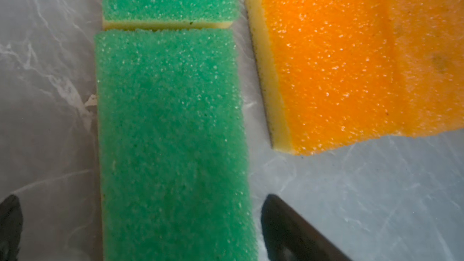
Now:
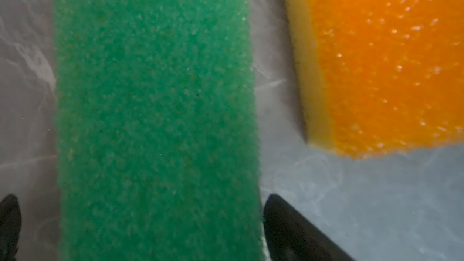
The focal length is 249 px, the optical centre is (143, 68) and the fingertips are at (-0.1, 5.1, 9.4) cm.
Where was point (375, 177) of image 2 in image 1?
[316, 170]
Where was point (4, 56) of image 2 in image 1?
[38, 86]
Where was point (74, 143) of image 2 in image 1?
[115, 156]
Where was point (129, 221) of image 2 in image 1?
[158, 216]
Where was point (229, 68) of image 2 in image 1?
[226, 95]
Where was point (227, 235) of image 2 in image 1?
[229, 218]
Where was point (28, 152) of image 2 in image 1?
[60, 169]
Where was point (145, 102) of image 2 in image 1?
[168, 122]
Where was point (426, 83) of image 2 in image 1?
[342, 103]
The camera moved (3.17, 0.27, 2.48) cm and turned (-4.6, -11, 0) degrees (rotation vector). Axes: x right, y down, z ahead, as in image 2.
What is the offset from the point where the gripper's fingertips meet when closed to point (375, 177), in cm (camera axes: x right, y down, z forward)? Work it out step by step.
Same point in image 1: (316, 170)
Lens distortion: small, but non-square pixels can throw off triangulation
Estimated depth: about 10.0 cm
Right of the camera: about 9.4 cm
Down from the camera: about 4.1 cm
Offset = (right, down, depth) - fingertips = (9.4, 4.1, 10.0) - (-0.1, 5.1, 9.4) = (9.5, -1.0, 0.6) cm
Between the fingers? no
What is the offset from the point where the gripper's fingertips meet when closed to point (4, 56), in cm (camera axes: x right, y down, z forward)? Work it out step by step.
Same point in image 1: (38, 86)
Lens distortion: small
Without the rotation = (38, 86) rotated by (4.6, 11, 0) degrees = (91, 65)
Disparity in x = 91 - 4 = 87 px
Pixels from centre = 91 - 143 = -52 px
Depth = (focal length * move right - pixels from centre * move ahead) / disparity = (249 * 3.17 - (-52) * 2.48) / 87 = (789.33 - (-128.96)) / 87 = 918.29 / 87 = 10.6 cm
Right of the camera = (x - centre x) * depth / focal length = (4 - 143) * 10.6 / 249 = -5.9 cm
Down from the camera = (y - centre y) * depth / focal length = (56 - 68) * 10.6 / 249 = -0.5 cm
Offset = (right, down, depth) - fingertips = (-5.9, -0.5, 10.6) - (-0.1, 5.1, 9.4) = (-5.8, -5.6, 1.2) cm
Between the fingers? no
